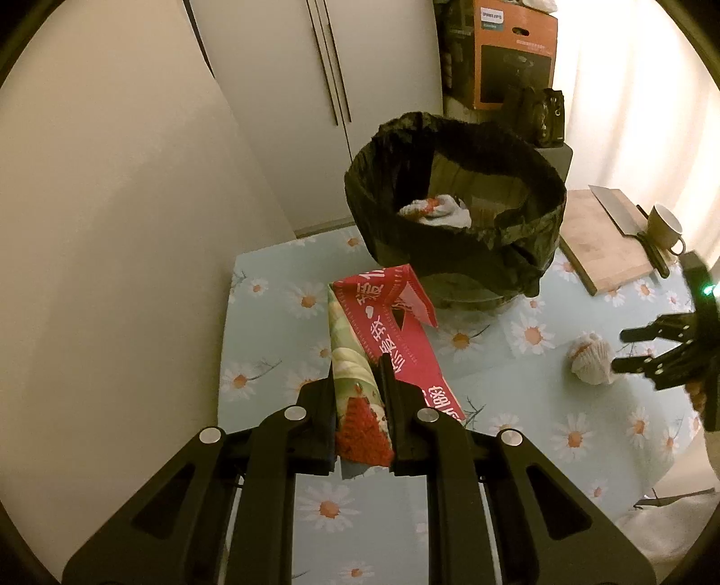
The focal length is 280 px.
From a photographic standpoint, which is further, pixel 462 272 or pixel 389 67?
pixel 389 67

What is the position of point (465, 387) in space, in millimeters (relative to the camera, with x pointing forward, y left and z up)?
(302, -127, -113)

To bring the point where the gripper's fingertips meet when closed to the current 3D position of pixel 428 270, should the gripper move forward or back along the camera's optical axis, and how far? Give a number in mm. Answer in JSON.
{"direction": "forward", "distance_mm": 111}

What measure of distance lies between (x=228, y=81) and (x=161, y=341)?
45.24 inches

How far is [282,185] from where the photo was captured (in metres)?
1.326

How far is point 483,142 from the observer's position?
0.320m

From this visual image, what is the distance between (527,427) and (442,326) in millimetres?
174

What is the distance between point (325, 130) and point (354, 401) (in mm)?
1326

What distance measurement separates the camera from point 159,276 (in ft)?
1.040

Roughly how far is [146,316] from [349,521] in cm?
34.5

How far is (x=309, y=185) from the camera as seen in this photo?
1.362 metres

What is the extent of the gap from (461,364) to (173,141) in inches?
23.37

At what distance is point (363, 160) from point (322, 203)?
1.236 metres

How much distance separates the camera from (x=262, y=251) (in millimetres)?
500

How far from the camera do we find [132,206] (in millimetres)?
268

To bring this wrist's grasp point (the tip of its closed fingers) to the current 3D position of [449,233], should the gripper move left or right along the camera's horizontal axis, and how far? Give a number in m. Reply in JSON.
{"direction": "right", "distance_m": 0.068}

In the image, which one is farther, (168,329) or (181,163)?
(181,163)

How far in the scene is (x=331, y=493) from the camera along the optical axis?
0.252 m

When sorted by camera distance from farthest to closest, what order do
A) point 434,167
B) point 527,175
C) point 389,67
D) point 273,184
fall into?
1. point 273,184
2. point 389,67
3. point 434,167
4. point 527,175

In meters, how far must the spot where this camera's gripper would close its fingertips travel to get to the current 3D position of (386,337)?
0.019

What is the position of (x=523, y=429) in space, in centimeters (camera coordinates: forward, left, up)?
(25.4, -19.3, -16.1)

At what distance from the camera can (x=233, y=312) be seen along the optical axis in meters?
0.425

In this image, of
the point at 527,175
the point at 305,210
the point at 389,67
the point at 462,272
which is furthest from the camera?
the point at 305,210

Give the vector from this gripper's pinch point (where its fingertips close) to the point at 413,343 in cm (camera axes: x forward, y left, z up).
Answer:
(1.4, -2.9, 0.8)

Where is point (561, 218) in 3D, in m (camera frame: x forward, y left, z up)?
(0.201, -0.188, 0.069)

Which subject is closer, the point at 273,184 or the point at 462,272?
the point at 462,272

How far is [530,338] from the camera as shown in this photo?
0.318 meters
